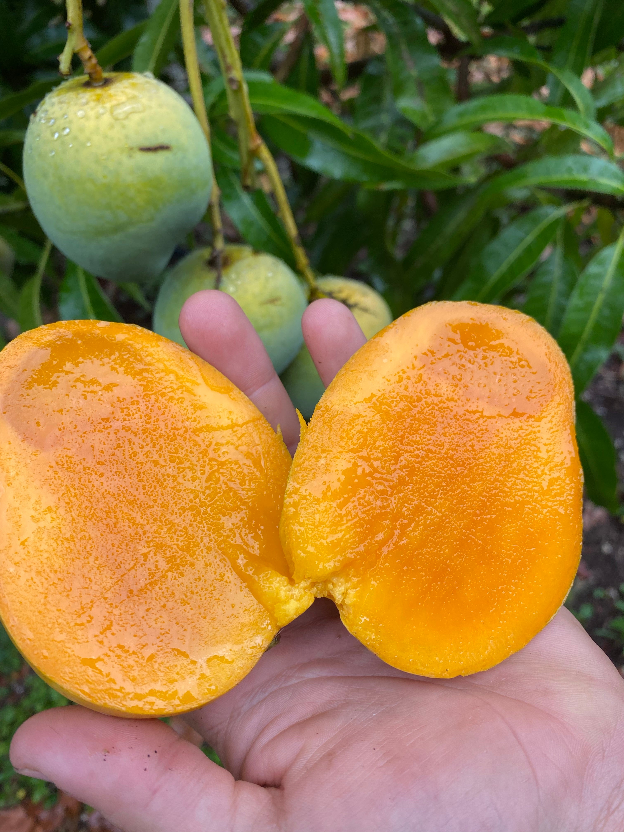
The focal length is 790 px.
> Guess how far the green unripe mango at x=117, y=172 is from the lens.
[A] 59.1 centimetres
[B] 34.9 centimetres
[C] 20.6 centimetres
B
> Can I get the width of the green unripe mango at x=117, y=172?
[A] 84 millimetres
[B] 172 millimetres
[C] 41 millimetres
A
